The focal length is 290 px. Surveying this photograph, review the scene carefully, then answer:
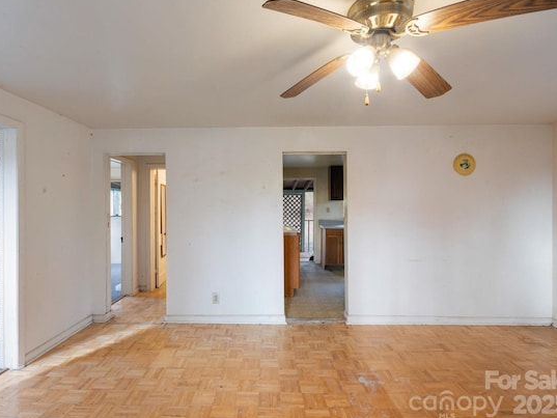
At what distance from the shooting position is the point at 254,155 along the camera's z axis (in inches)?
126

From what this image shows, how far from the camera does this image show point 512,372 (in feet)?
7.71

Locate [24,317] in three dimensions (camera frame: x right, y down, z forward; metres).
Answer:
(-2.06, 0.88, 2.20)

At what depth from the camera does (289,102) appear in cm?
244

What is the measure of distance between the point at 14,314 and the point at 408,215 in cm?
377

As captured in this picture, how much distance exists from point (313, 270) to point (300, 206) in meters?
2.70

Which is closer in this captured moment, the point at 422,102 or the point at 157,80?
the point at 157,80

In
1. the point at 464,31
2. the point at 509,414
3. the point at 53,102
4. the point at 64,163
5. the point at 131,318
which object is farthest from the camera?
the point at 131,318

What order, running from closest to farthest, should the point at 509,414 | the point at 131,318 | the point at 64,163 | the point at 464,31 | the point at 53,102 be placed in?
1. the point at 464,31
2. the point at 509,414
3. the point at 53,102
4. the point at 64,163
5. the point at 131,318

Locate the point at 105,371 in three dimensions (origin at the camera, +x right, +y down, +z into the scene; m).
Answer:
(-1.37, 1.28, 2.18)

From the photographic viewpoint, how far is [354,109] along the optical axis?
2.69m

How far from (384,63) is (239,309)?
2.67m

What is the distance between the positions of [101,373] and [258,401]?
1273 mm

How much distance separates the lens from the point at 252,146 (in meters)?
3.20

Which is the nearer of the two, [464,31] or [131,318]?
[464,31]

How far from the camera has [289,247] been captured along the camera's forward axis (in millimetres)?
4105

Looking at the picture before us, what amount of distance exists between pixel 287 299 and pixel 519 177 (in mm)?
3030

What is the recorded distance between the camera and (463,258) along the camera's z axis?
10.8 feet

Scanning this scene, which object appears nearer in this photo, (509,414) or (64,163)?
(509,414)

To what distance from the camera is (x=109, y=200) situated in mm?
3245

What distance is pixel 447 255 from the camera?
329cm

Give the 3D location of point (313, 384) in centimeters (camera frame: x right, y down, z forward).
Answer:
(25, 127, 211)

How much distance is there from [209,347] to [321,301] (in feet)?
5.90
